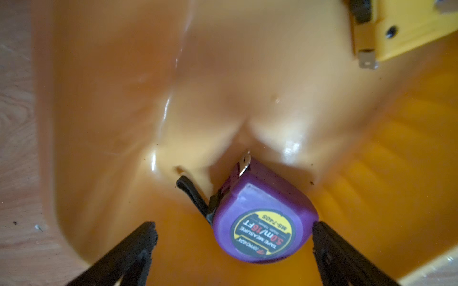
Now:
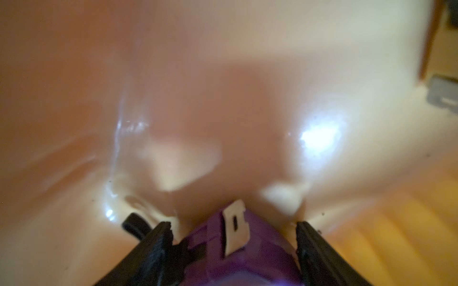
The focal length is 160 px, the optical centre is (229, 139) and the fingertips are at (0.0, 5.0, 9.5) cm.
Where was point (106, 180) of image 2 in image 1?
[154, 143]
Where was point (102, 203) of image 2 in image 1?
[150, 162]
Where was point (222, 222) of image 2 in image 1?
[238, 165]
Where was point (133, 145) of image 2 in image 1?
[175, 119]
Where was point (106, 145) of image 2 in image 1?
[159, 113]
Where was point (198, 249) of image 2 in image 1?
[226, 190]
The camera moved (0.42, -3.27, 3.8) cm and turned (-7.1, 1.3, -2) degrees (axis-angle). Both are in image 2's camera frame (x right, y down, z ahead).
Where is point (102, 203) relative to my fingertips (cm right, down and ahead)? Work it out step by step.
In image 1: (150, 162)
Lens distortion: small
With the camera's turn undone = (150, 162) rotated by (7.1, -1.3, 2) degrees = (146, 139)
Shift in y = 139 - 203 = -64 px
Pixels from centre = 139 - 139 = 0 px
Depth = (focal length · move down - pixels from centre · move ahead) / shift = (160 · (-3.27) - 0 · 3.8) / (-64) = (-523.2 - 0) / (-64) = -523.2 / (-64) = 8.2 cm
Right of the camera ≈ -6.5 cm
Down from the camera ≈ 3.1 cm
Offset = (right, down, depth) - fingertips = (-6.5, 3.1, 8.2) - (0.0, 5.0, 9.5) = (-6.5, -1.9, -1.3) cm
Would closing now pinch that exact spot? no
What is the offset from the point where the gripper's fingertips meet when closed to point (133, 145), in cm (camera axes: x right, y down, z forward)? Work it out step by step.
In image 1: (175, 119)
Lens distortion: small
With the camera's turn undone = (175, 119) rotated by (7.1, -1.3, 2) degrees = (171, 96)
Shift in y = 96 - 145 = -49 px
Pixels from centre = 96 - 139 = -43 px
Depth = (focal length · move down - pixels from centre · move ahead) / shift = (160 · (-3.27) - (-43) · 3.8) / (-49) = (-523.2 - (-163.4)) / (-49) = -359.8 / (-49) = 7.3 cm
Right of the camera = (x - centre x) · depth / focal length = (133 - 229) · 7.3 / 160 = -4.4 cm
Down from the camera = (y - centre y) · depth / focal length = (145 - 139) · 7.3 / 160 = 0.3 cm
Offset = (right, down, depth) - fingertips = (-4.4, 0.3, 7.3) - (0.0, 5.0, 9.5) = (-4.4, -4.7, -2.2) cm
Would closing now pinch that exact spot? no
